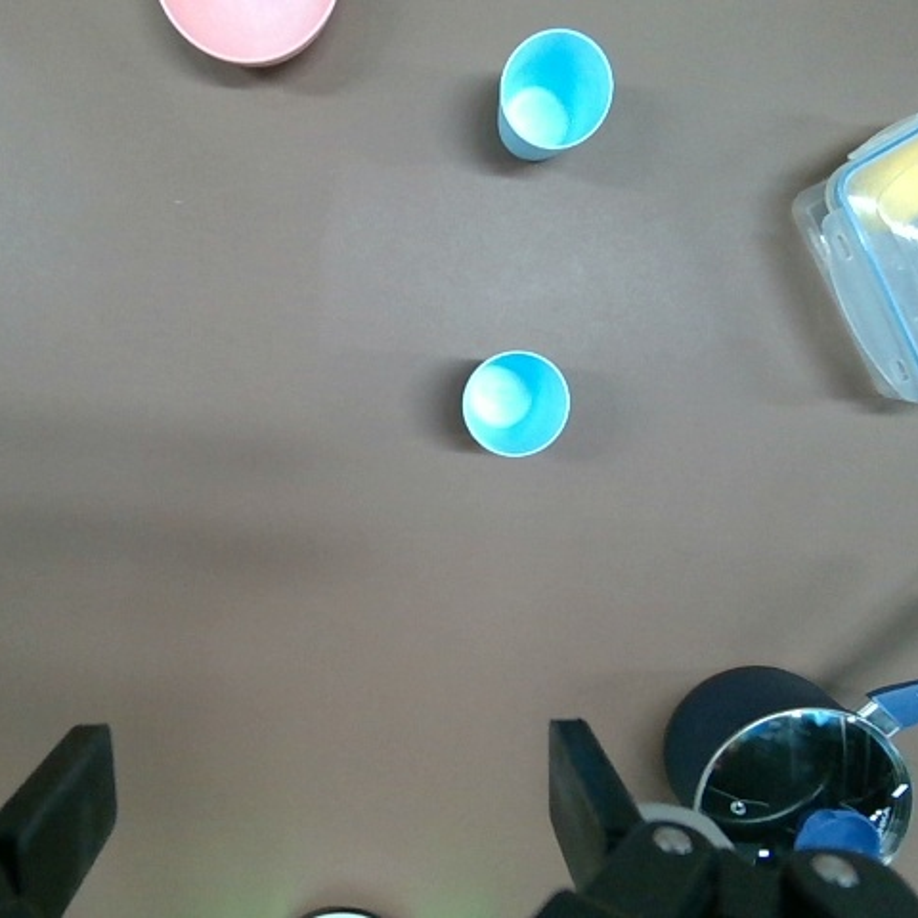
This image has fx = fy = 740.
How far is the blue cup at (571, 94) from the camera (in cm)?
56.0
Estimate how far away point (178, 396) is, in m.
0.619
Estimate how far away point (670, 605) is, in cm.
64.0
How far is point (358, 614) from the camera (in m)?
0.647
